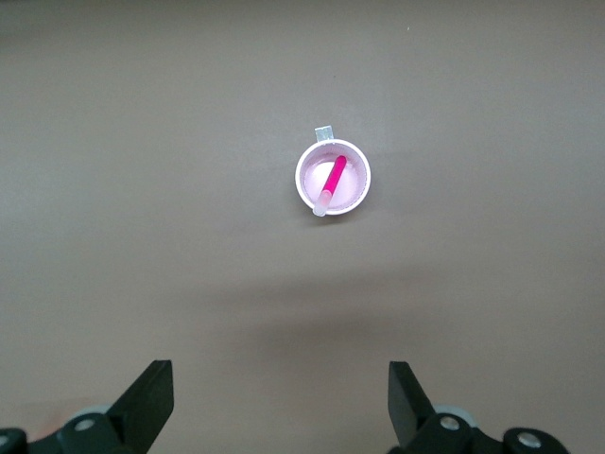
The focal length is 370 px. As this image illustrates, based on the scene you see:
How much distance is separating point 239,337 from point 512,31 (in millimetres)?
585

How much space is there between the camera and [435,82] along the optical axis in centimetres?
50.9

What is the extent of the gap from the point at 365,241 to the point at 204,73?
33.2 centimetres

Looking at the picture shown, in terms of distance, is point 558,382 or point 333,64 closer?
point 333,64

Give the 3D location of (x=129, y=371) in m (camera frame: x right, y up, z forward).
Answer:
(-0.275, -0.218, 0.566)

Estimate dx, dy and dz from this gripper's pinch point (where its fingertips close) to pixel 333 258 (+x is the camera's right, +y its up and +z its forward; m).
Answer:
(0.051, 0.022, 0.375)

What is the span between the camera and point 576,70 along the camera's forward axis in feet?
1.649

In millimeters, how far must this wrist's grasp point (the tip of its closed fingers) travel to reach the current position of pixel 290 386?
435

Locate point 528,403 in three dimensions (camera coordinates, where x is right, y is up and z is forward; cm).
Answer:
(33.9, -26.2, 55.1)

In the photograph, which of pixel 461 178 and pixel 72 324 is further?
pixel 72 324

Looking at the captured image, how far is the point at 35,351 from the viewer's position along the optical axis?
56.8 cm

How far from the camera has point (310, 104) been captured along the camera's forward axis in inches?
20.36

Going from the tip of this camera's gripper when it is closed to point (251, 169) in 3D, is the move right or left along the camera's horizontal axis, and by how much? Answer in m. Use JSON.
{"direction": "left", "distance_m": 0.067}

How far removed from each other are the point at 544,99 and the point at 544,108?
0.038 ft

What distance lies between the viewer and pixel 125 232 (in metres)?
0.543

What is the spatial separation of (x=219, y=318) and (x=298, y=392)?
0.167 meters

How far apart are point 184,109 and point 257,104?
0.345ft

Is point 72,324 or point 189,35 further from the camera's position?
point 72,324

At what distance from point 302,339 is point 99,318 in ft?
1.029

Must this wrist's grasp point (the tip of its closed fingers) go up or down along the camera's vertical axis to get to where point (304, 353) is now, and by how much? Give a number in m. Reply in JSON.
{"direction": "down", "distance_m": 0.123}

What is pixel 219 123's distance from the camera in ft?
1.717

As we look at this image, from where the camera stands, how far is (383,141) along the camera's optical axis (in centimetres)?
51.8

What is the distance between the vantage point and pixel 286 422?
1.864ft

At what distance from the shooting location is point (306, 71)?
0.513 m

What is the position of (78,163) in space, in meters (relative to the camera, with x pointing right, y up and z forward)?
(-0.333, 0.100, 0.535)
